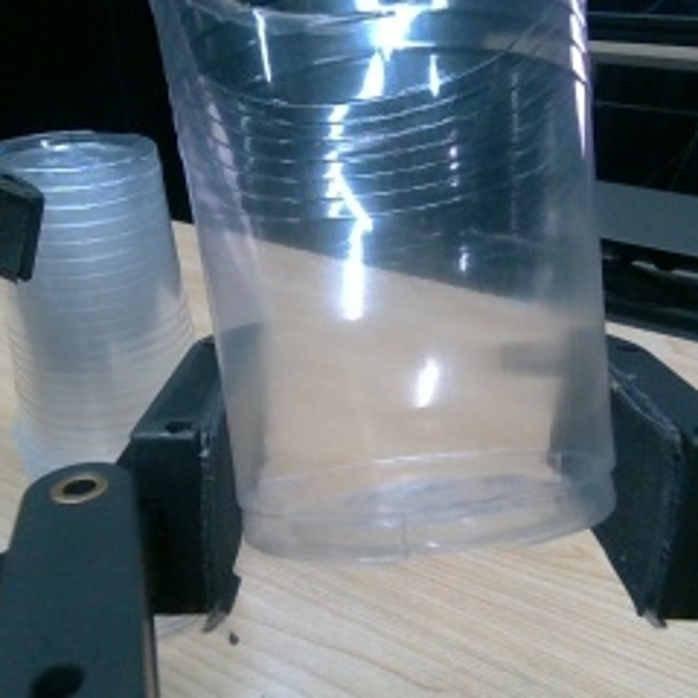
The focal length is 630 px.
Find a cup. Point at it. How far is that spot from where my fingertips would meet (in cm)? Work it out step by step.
Where the fingertips would meet: pixel (397, 396), depth ~ 11.2 cm
Cup: pixel (394, 274), depth ~ 7.5 cm
Forward = object depth - fingertip depth = 7.5 - 11.2 = -3.7 cm
Right of the fingertips ~ -0.3 cm
Down from the fingertips ~ -1.7 cm
Straight-line distance = sqrt(forward**2 + right**2 + down**2) = sqrt((-3.7)**2 + (-0.3)**2 + (-1.7)**2) = 4.1 cm
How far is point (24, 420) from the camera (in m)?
0.204
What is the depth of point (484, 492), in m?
0.074
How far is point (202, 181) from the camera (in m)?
0.080
